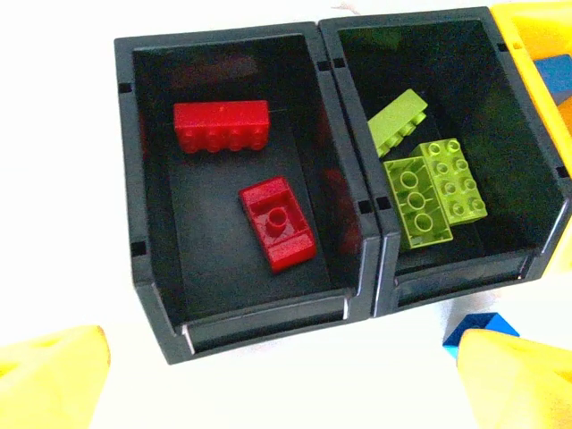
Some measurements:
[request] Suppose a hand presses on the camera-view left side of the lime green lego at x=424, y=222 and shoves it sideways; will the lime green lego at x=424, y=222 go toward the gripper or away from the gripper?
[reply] away from the gripper
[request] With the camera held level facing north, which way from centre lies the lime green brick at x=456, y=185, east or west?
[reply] east
